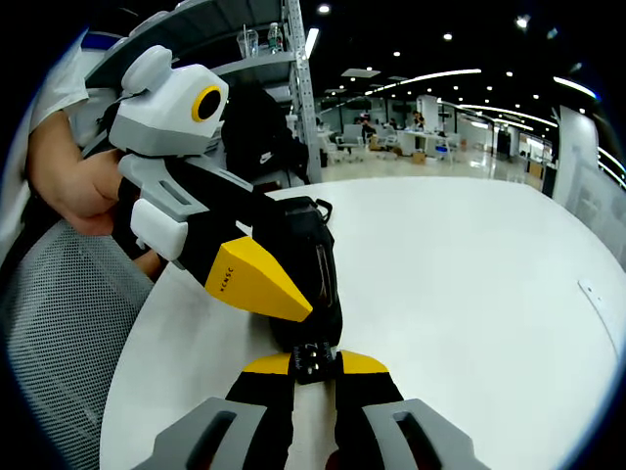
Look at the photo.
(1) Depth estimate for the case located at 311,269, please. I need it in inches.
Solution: 4.6 inches
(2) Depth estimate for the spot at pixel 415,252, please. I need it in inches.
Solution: 8.8 inches
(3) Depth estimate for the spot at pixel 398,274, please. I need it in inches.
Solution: 7.8 inches
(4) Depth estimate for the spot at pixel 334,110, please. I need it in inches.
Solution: 186.2 inches
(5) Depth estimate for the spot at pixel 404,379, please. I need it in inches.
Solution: 4.3 inches
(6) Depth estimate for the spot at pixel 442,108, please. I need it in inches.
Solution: 150.2 inches
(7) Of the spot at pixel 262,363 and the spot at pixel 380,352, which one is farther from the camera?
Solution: The spot at pixel 380,352
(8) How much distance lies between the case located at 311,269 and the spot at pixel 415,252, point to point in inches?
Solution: 6.3 inches
